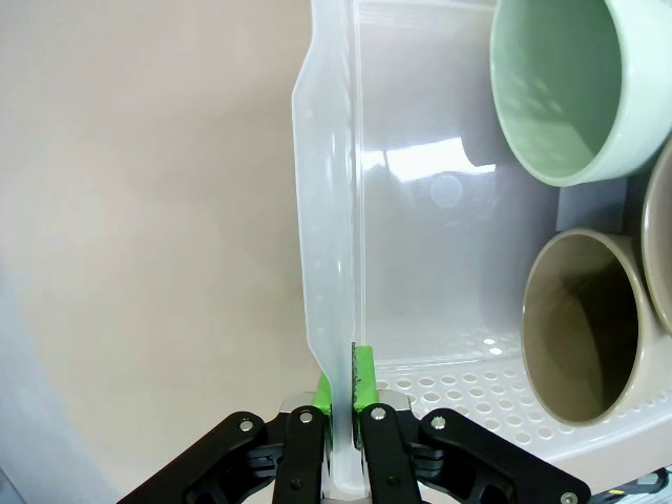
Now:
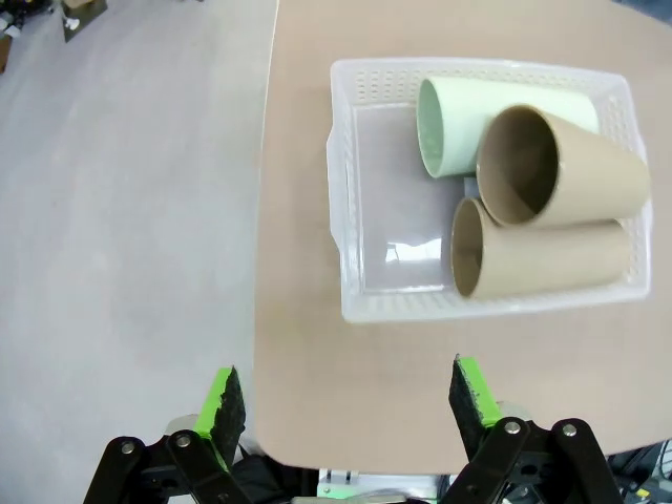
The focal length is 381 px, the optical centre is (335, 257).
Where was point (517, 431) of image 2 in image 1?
on the gripper
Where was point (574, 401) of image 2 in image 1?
hidden
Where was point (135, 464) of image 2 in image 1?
on the gripper
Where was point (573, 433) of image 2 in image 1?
on the gripper
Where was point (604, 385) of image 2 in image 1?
hidden
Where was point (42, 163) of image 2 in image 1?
out of view
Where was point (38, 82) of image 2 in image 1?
out of view
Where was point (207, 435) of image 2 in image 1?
on the gripper
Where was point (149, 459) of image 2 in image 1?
on the gripper
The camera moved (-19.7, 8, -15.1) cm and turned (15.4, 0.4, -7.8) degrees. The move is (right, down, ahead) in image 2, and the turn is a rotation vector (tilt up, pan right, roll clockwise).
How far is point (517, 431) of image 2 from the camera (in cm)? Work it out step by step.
Match in image 1: it moves with the camera, so can't triangulate
Estimated depth ≈ 9.0 cm
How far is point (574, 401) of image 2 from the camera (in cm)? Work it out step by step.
Match in image 1: hidden, so can't triangulate
Estimated depth ≈ 34.8 cm
